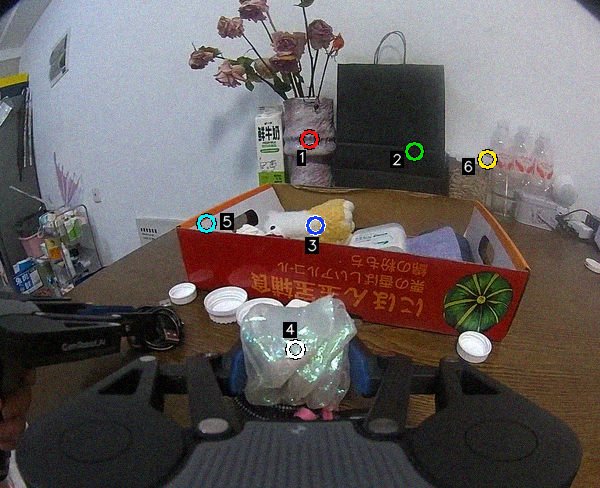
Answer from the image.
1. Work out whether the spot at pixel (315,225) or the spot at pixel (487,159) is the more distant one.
spot at pixel (487,159)
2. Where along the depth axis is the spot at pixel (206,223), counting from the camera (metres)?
0.317
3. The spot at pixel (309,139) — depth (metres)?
0.668
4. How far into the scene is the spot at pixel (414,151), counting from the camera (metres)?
0.584
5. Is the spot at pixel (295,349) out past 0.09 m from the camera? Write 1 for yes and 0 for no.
1
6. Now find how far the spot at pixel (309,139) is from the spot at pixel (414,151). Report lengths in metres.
0.247
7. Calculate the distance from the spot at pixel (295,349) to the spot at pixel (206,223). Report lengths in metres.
0.239
